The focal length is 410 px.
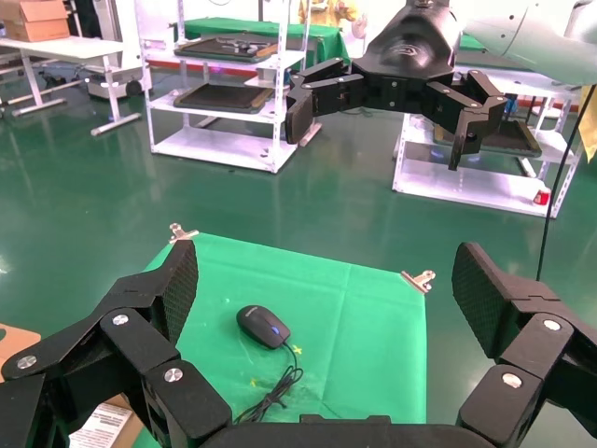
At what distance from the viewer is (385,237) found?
1.888 meters

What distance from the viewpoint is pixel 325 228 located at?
6.341 feet

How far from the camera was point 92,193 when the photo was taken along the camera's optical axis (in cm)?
208.2

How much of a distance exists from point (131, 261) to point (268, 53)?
1.237 meters

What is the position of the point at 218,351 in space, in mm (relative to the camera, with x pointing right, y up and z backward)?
(-115, -185, -586)

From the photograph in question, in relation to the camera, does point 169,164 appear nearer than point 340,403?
No

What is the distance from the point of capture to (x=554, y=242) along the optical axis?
1.879m

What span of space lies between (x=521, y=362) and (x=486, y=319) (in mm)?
44

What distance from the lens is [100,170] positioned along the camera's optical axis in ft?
7.579

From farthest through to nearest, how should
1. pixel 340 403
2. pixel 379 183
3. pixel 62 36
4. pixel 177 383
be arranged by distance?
1. pixel 62 36
2. pixel 379 183
3. pixel 340 403
4. pixel 177 383

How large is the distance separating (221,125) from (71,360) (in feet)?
9.884

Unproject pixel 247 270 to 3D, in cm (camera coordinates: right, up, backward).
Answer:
(-9.3, -8.4, -74.2)

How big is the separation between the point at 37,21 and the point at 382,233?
272.5cm

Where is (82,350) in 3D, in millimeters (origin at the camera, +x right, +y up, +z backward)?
(-54, -31, -101)

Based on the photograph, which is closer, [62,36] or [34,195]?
[34,195]

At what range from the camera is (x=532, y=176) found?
2.467 meters

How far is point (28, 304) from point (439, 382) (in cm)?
141.9

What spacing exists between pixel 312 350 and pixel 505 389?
539 mm

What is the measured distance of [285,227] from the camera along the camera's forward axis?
192.4cm

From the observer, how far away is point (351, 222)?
6.520ft

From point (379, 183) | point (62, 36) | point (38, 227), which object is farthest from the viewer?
point (62, 36)

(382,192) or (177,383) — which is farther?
(382,192)

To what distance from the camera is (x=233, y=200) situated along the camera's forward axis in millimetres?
2110
